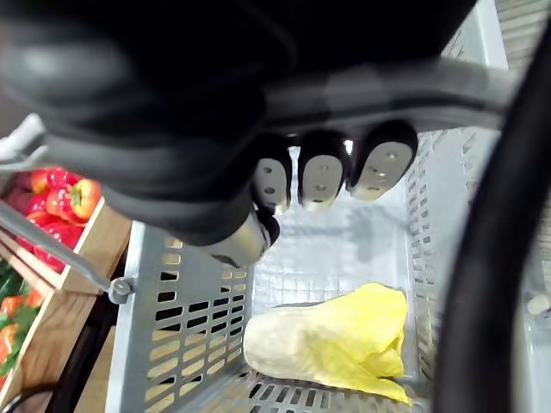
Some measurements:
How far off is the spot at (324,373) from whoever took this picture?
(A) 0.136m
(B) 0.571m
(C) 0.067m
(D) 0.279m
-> (D) 0.279m
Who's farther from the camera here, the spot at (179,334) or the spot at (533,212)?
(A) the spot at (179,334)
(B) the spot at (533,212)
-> (A) the spot at (179,334)
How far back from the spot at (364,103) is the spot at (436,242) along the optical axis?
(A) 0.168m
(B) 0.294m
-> (A) 0.168m
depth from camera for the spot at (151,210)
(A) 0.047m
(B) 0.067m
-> (B) 0.067m
